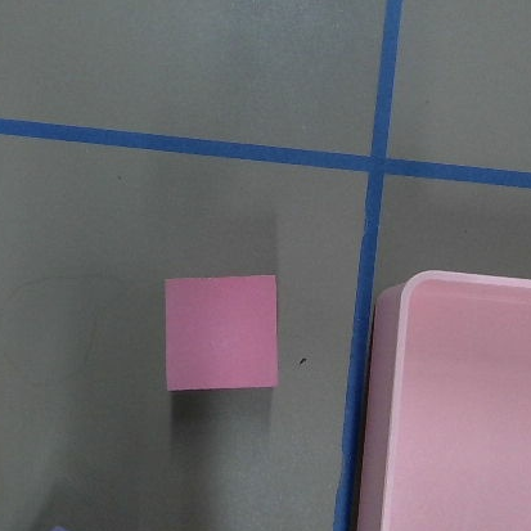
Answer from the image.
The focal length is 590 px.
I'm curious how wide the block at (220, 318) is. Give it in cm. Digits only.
5.9
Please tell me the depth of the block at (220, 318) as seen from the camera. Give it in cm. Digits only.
32.1
